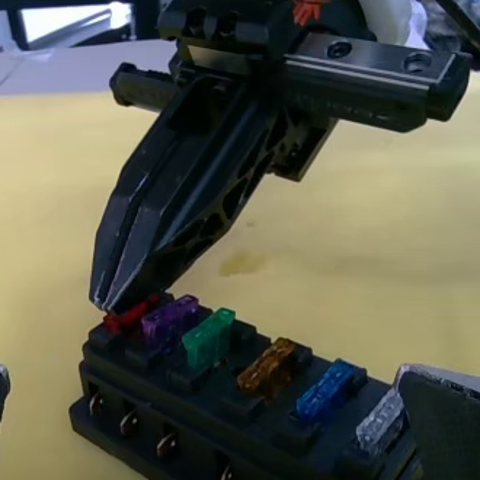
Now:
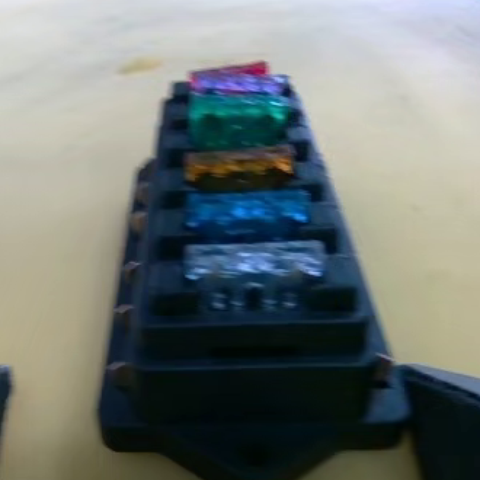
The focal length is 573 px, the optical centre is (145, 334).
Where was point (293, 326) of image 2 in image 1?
moved
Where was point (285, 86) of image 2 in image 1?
hidden
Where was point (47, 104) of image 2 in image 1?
hidden
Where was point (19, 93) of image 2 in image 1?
hidden
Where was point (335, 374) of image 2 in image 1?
moved
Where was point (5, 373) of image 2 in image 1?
on the gripper
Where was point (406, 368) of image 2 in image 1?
on the gripper
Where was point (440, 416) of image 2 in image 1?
on the gripper
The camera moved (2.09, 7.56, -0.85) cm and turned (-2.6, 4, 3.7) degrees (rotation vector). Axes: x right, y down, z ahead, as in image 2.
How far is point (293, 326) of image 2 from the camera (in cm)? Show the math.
Same point in image 1: it moved, so can't triangulate
Depth by eye ~ 8.7 cm
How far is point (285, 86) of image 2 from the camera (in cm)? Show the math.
Same point in image 1: hidden, so can't triangulate
Depth by eye ~ 14.4 cm
